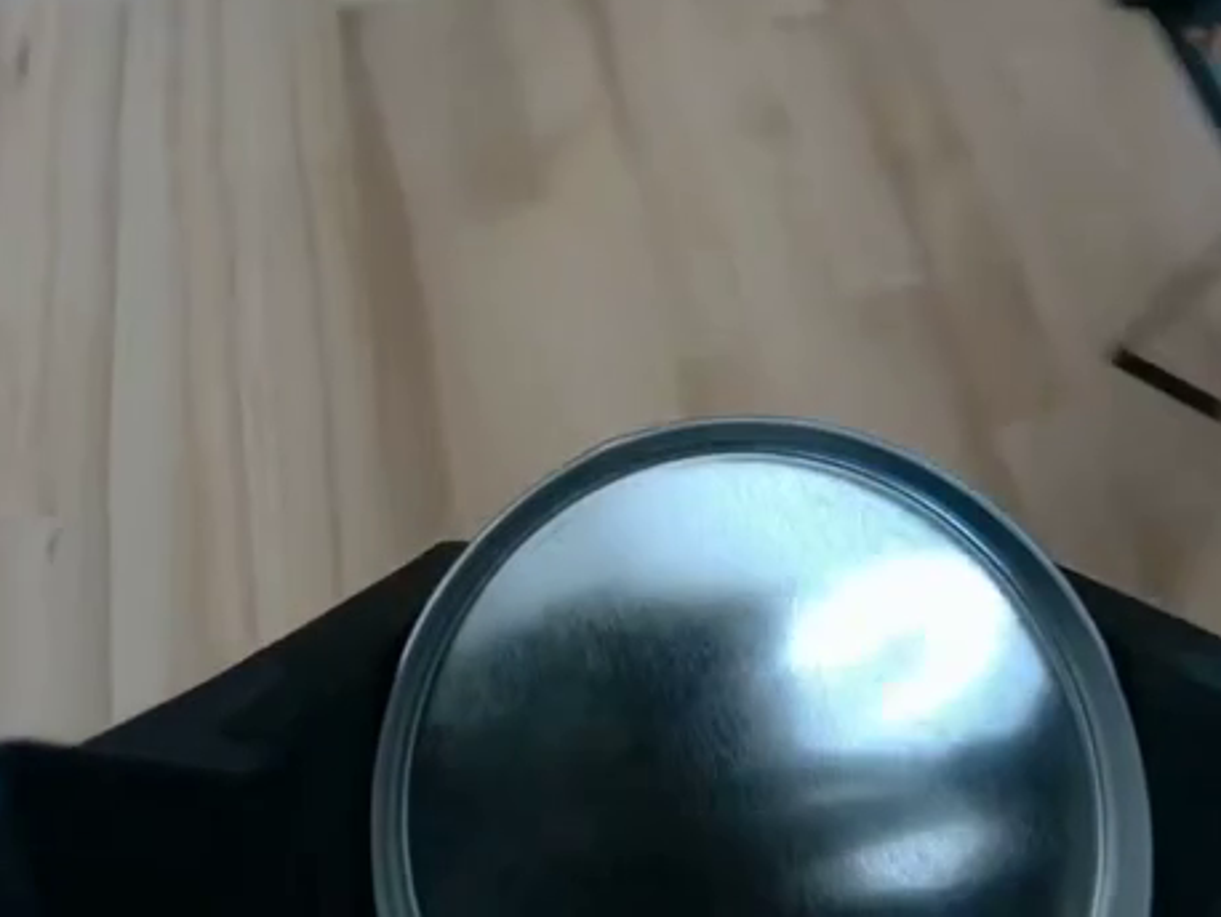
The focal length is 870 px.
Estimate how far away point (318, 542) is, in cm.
36.7
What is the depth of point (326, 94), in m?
0.457
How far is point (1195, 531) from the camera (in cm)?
39.8
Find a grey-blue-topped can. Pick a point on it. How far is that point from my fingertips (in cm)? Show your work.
Where the fingertips would meet: at (754, 596), depth ~ 11.0 cm
Grey-blue-topped can: at (761, 702), depth ~ 8.8 cm
Forward = object depth - fingertip depth = 8.8 - 11.0 = -2.2 cm
Right of the fingertips ~ -0.1 cm
Down from the fingertips ~ 0.7 cm
Distance = sqrt(forward**2 + right**2 + down**2) = sqrt((-2.2)**2 + (-0.1)**2 + 0.7**2) = 2.3 cm
